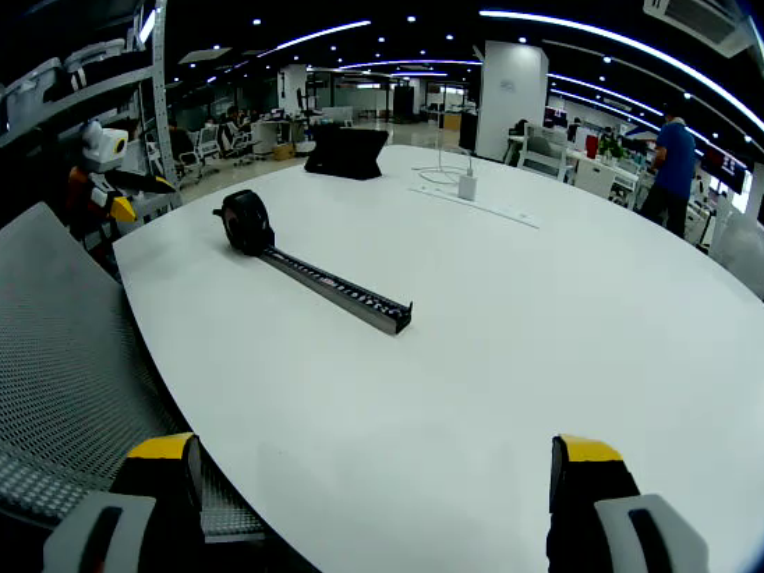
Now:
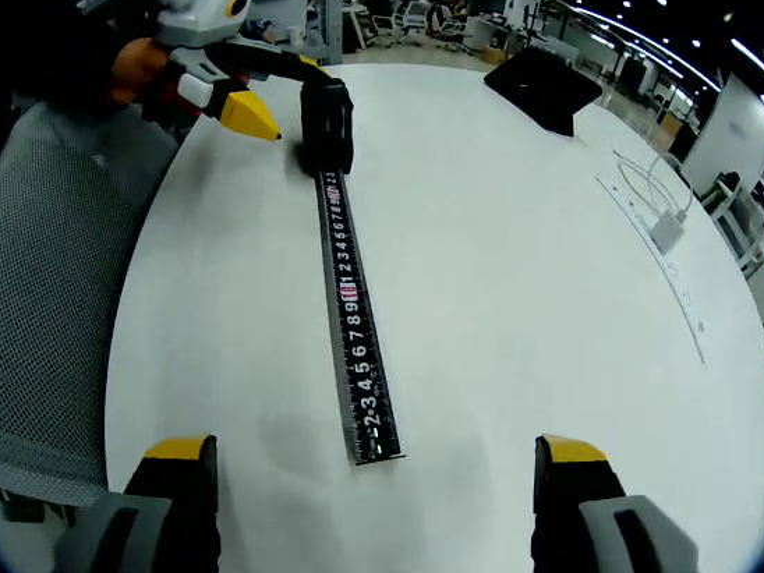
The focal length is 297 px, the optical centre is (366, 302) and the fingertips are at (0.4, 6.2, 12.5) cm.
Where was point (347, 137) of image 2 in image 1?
[265, 227]
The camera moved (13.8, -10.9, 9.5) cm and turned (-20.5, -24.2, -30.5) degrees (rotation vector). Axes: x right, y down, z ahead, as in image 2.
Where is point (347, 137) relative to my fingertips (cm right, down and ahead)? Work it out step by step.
In image 1: (265, 227)
Lens distortion: large, but it mostly cancels out here
With the camera's turn undone = (265, 227) rotated by (20.5, 24.2, 30.5) degrees = (475, 88)
Disparity in x = 475 − 347 = 128 px
Pixels from centre = 475 − 366 = 109 px
Depth = (focal length × move right − pixels from centre × move ahead) / disparity = (297 × 13.8 − 109 × 9.5) / 128 = (4098.6 − 1035.5) / 128 = 3063.1 / 128 = 23.9 cm
Right of the camera ≈ -1.7 cm
Down from the camera ≈ -15.0 cm
From the fingertips = (right, down, depth) − fingertips = (-1.7, -15.0, 23.9) − (0.4, 6.2, 12.5) = (-2.1, -21.2, 11.4) cm
Between the fingers? no
